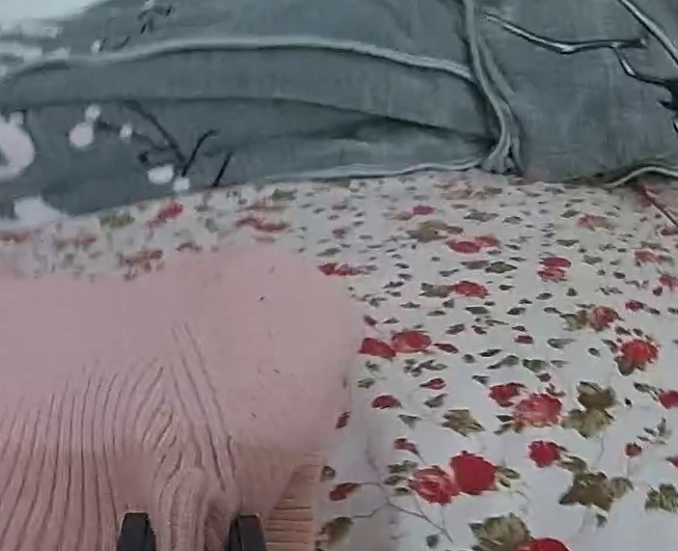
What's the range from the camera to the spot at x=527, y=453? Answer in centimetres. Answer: Somewhere near 20.0 cm.
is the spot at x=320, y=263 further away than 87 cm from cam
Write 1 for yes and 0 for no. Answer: 0
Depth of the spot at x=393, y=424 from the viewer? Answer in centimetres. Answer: About 21.1 cm.
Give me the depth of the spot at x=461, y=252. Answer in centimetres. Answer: 38.1 cm or so.
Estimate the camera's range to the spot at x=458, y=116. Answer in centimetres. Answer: Approximately 52.8 cm.
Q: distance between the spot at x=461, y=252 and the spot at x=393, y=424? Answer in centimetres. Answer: 19.3 cm
